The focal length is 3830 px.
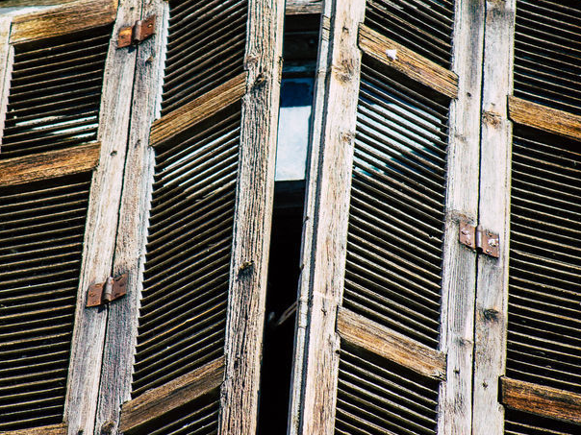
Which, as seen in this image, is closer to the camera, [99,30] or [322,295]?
[322,295]

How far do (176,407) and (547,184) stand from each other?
1.92 metres

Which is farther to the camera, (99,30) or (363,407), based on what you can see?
(99,30)

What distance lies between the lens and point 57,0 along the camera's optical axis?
13574 mm

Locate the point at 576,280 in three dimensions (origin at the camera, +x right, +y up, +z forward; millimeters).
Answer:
(865, -192, 11580)

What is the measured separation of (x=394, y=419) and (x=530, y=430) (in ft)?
1.73

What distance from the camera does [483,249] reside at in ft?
37.5

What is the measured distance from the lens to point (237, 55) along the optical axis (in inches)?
474

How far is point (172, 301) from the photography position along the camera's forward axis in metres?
11.1

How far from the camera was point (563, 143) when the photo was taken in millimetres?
12156

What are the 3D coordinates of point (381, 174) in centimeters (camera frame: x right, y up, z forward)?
(27, 13, 1139)

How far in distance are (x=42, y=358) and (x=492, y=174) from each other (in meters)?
1.53

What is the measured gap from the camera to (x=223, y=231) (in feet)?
36.6

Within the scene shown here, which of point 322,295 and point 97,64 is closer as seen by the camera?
point 322,295

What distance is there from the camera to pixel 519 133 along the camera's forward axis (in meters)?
12.1

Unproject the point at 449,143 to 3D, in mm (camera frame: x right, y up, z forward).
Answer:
(491, 229, 11816)

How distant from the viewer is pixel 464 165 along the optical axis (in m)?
11.8

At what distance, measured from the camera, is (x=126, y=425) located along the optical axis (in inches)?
420

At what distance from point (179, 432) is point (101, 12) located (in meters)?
2.99

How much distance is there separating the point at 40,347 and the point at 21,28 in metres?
2.11

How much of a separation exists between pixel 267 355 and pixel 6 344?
116 cm
